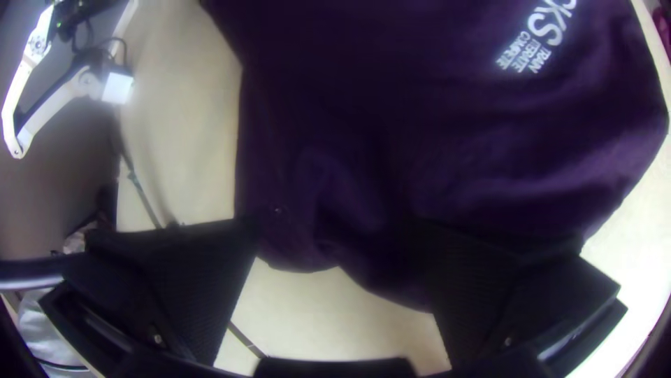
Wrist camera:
Let me know the depth of pixel (140, 160). No need to be exact. Reply in plain English.

The depth is 28 cm.

Compare pixel (247, 17) with pixel (184, 167): which one is closer to the camera? Reply in plain English.

Pixel (247, 17) is closer to the camera.

Give me the range from the camera to pixel (163, 100). No need to be exact. Reply in plain English.

It's 25 cm away.

Looking at this photo, what's the depth of pixel (377, 232)? No need to be exact. Reply in plain English.

Pixel (377, 232) sits about 13 cm away.

What is the Euclidean distance between pixel (140, 160) and pixel (247, 17)? No need to be exact. Reply in plain English.

Straight line: 27 cm.

